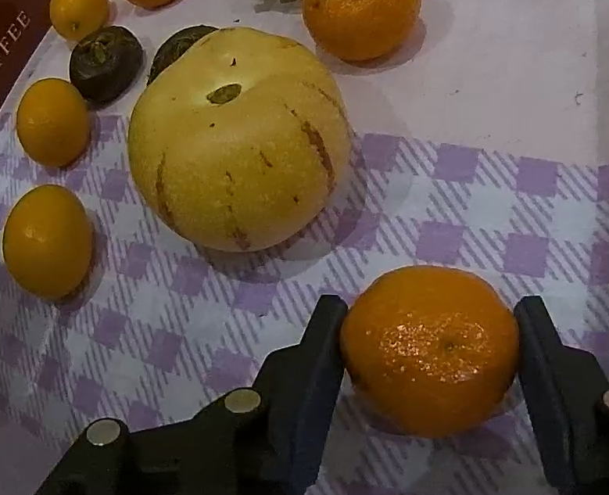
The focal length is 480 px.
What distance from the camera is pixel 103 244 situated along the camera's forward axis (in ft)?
0.575

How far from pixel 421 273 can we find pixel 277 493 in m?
0.058

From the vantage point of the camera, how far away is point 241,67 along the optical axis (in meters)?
0.128

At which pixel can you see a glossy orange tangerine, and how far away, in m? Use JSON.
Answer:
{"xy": [430, 352], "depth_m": 0.095}

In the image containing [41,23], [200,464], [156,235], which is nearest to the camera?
[200,464]

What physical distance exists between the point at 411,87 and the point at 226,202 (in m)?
0.083

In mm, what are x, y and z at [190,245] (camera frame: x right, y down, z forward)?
(-39, 0, 162)

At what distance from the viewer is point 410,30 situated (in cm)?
15.2

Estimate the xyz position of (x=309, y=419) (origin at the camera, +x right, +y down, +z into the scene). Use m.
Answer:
(0.000, 0.032, 0.085)

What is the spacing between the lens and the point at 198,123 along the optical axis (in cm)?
11.4

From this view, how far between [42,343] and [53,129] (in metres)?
0.084

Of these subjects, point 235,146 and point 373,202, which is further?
point 373,202

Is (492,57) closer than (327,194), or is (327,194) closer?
(327,194)

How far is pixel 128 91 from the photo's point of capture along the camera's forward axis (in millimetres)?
204

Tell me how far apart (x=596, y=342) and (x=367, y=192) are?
81mm

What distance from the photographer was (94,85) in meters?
0.194

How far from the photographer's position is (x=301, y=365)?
96 millimetres

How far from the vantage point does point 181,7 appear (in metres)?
0.217
